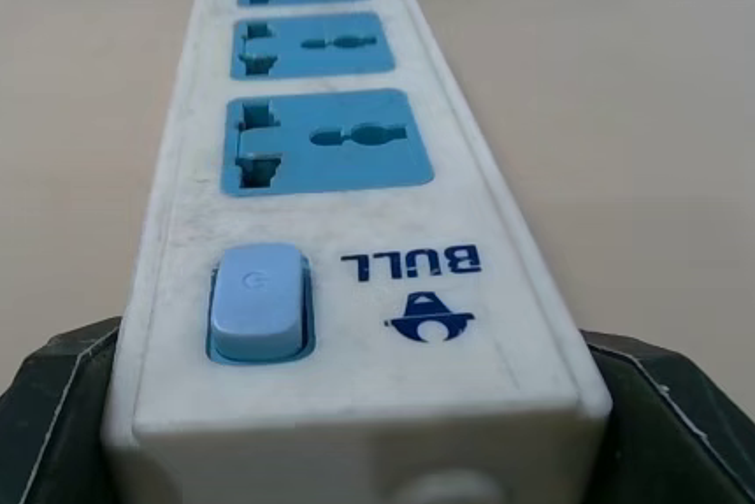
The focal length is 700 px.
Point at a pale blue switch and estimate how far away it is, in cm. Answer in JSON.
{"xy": [257, 313], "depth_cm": 7.8}
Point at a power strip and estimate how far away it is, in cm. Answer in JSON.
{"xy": [352, 355], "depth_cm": 7.7}
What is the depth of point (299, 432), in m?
0.07
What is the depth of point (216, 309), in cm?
7.9
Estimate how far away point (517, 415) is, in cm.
7.1
